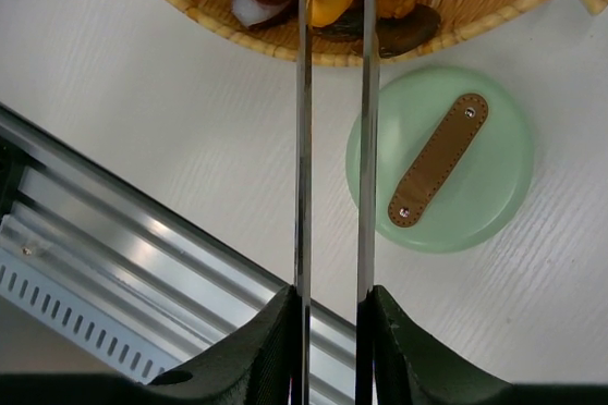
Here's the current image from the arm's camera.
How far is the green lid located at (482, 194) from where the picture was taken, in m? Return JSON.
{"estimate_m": 0.240}
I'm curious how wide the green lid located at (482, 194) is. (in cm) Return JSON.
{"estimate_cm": 8.6}
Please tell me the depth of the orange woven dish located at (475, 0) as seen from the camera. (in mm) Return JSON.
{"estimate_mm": 223}
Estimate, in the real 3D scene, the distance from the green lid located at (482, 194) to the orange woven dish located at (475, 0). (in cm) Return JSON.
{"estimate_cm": 10.3}
